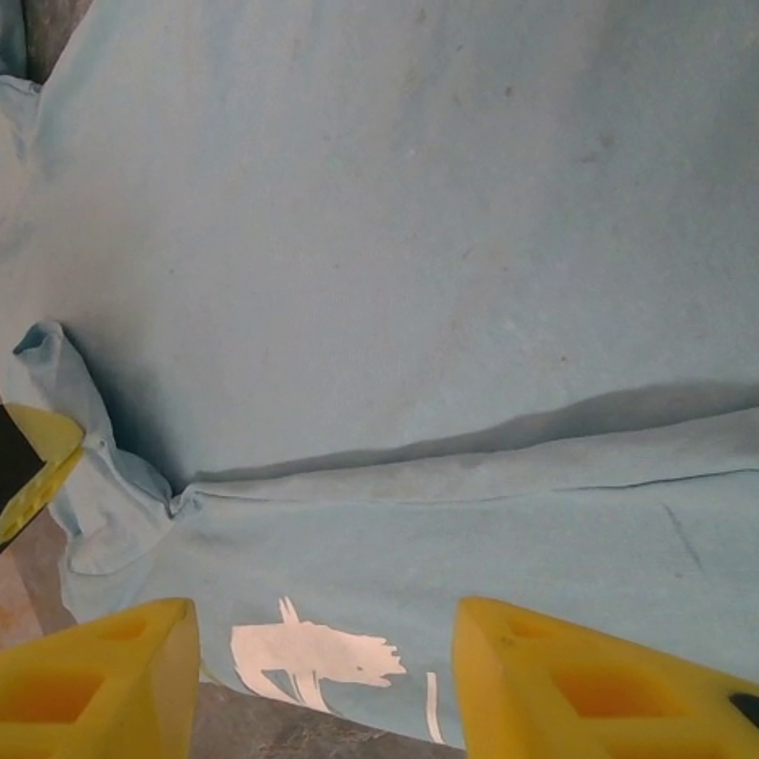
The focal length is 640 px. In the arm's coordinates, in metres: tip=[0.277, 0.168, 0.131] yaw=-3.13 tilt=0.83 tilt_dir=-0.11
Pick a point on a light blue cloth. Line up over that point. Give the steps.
Light blue cloth: at (399, 245)
Where the gripper would land: (648, 414)
Offset right in the image ~ -0.085 m
Offset up in the image ~ 0.035 m
Image right, in the arm's axes = (cos(yaw), sin(yaw)) = (cos(-3.13), sin(-3.13)) = (-1.000, -0.012)
Image up, in the arm's axes = (-sin(yaw), cos(yaw)) = (0.012, -1.000)
Move = offset right * image right + offset up * image up = -0.085 * (-1.000, -0.012) + 0.035 * (0.012, -1.000) = (0.085, -0.034) m
New position = tip + move = (0.277, 0.168) + (0.085, -0.034) = (0.362, 0.134) m
Length of the move = sqrt(0.085**2 + (-0.034)**2) = 0.092 m
Lined up before moving (within 0.02 m)? 0.092 >= 0.02, so no
